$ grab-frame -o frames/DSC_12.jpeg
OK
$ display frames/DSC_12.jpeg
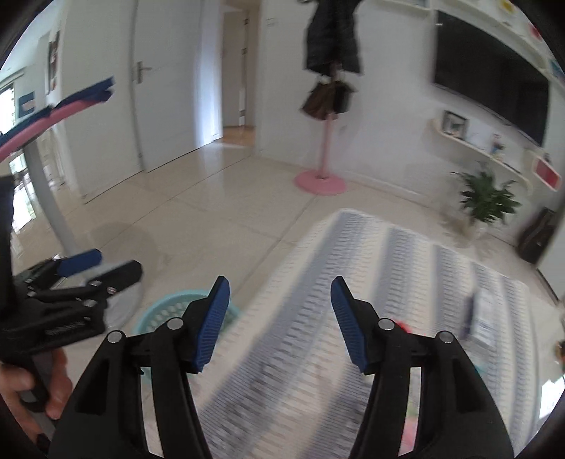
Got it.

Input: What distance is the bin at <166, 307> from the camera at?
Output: 17.9 inches.
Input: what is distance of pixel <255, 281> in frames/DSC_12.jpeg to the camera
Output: 32.7 inches.
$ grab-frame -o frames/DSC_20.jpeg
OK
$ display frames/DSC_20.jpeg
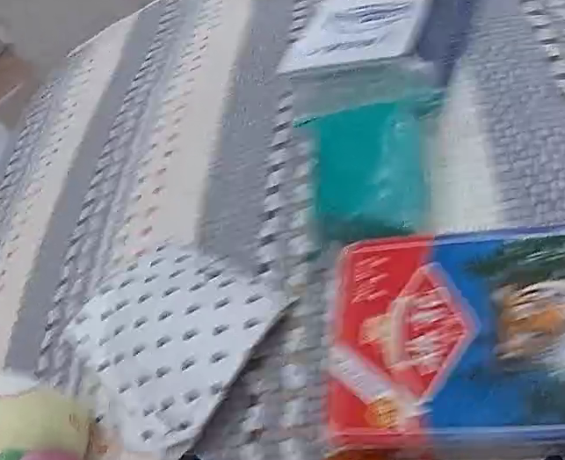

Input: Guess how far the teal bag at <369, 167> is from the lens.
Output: 6.8 inches.
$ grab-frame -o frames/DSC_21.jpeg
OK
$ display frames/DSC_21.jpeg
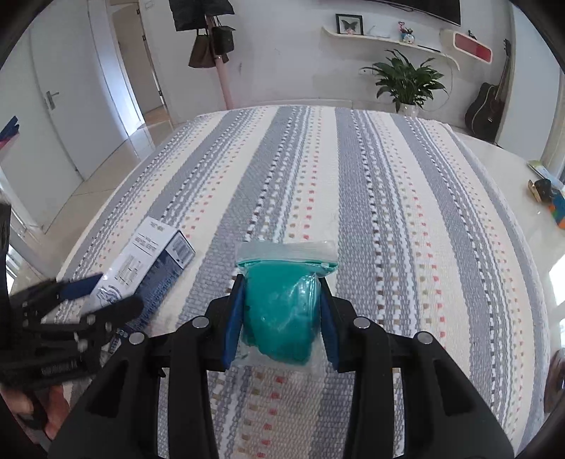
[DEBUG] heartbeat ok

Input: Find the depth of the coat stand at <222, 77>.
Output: 45.7 inches.
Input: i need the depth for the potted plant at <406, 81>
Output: 35.1 inches.
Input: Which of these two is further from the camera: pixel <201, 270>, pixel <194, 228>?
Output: Pixel <194, 228>.
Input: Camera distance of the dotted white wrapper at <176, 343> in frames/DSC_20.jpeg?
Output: 7.9 inches.
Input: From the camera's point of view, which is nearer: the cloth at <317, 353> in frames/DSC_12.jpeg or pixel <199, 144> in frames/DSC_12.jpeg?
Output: The cloth at <317, 353> in frames/DSC_12.jpeg.
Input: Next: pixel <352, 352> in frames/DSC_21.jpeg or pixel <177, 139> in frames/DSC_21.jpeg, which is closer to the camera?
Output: Pixel <352, 352> in frames/DSC_21.jpeg.
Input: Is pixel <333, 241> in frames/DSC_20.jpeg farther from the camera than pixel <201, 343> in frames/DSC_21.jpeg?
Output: Yes.
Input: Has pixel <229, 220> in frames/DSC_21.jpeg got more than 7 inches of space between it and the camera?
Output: Yes.
